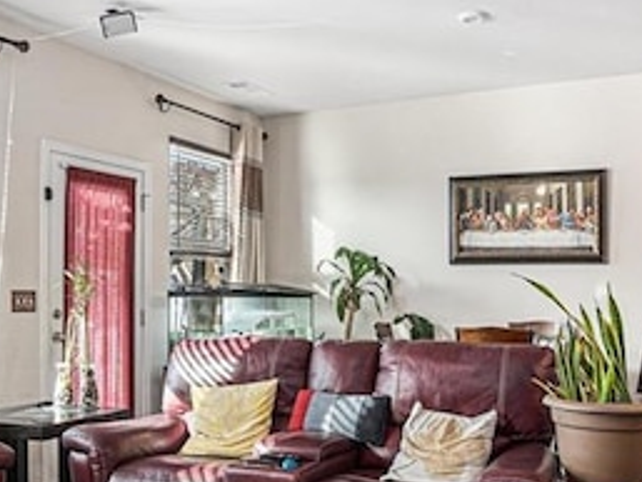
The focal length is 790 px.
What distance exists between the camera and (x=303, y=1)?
169 inches

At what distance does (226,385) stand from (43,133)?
2.04 metres

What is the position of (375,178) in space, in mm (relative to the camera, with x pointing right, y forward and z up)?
(457, 6462, 497)

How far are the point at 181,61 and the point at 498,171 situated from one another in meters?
2.43

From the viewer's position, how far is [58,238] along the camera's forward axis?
4867 mm

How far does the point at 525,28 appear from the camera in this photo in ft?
15.2

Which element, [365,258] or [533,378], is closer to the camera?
[533,378]

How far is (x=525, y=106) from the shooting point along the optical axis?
5904 millimetres

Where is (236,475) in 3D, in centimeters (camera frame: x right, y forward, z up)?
(-32, 304, -91)

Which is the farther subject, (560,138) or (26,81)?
(560,138)

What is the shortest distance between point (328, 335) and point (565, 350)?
3744 millimetres

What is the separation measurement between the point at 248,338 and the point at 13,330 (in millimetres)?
1465

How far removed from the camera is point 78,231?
5023 mm

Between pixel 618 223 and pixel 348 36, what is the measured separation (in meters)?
2.34

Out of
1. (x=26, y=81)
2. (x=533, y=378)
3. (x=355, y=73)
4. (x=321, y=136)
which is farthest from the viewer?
(x=321, y=136)

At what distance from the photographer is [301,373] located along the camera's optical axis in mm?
3795

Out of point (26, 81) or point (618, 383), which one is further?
point (26, 81)

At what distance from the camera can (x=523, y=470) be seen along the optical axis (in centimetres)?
272

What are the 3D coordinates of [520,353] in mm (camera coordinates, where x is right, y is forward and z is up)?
(870, 3377, -490)

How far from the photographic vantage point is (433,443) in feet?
10.2

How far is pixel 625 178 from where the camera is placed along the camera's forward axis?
5.53 metres

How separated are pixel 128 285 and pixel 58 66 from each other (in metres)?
1.46

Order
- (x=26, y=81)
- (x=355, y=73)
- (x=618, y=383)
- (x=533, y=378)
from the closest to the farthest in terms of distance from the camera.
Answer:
(x=618, y=383)
(x=533, y=378)
(x=26, y=81)
(x=355, y=73)
